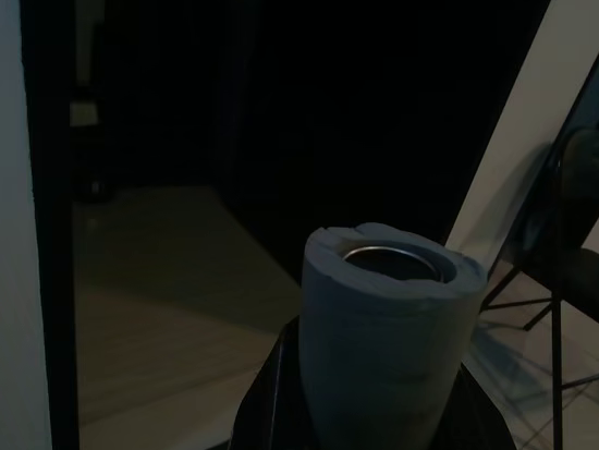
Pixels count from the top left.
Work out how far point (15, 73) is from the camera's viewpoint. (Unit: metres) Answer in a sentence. The camera sees point (15, 73) at a depth of 0.366 metres.
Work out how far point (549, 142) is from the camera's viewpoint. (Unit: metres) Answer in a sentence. The camera sees point (549, 142) at a depth of 1.025 metres.
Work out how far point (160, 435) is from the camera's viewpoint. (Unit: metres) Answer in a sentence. The camera sees point (160, 435) at a depth of 0.808 metres.
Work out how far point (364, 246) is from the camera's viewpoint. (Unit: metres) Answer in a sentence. The camera sees point (364, 246) at a depth of 0.074 metres.
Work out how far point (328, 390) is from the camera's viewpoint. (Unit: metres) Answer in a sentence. The camera sees point (328, 390) at a depth of 0.063 metres.
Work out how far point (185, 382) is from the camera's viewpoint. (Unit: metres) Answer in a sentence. The camera sees point (185, 382) at a depth of 0.916 metres.
